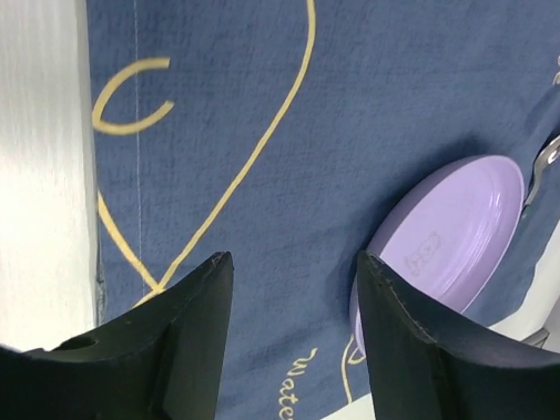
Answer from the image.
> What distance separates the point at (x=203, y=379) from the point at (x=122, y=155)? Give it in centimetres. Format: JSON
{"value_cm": 11.7}
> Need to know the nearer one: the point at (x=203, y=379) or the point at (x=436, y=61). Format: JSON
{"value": "point at (x=203, y=379)"}
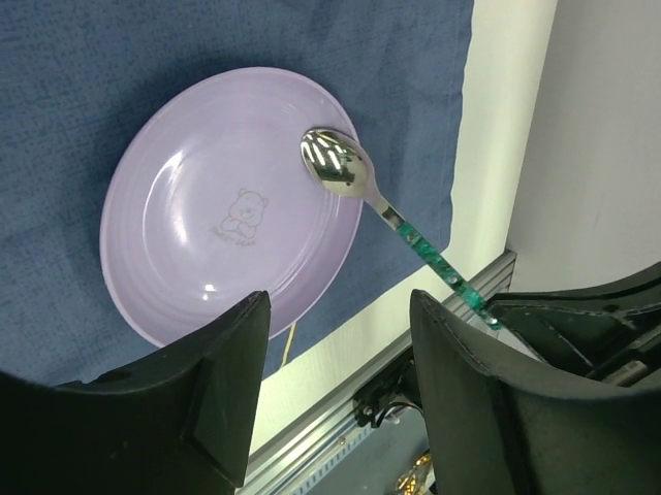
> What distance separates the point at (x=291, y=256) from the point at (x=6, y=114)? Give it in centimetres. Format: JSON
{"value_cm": 20.3}
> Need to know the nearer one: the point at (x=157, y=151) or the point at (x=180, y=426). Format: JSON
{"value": "point at (x=180, y=426)"}
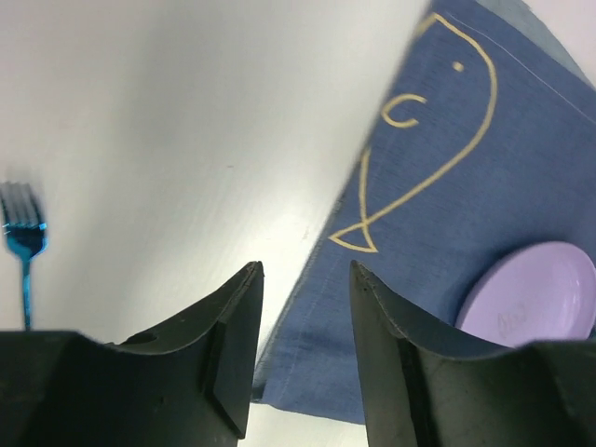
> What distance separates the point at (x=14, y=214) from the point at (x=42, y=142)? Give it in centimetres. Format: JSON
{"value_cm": 5.2}
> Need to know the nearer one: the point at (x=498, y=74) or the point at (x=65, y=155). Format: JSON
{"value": "point at (x=65, y=155)"}
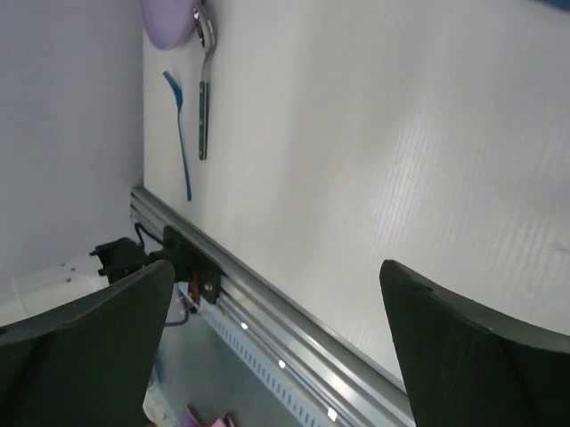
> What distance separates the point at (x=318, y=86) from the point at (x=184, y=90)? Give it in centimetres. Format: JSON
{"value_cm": 29.6}
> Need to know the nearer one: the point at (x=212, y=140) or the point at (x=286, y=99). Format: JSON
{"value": "point at (x=286, y=99)"}
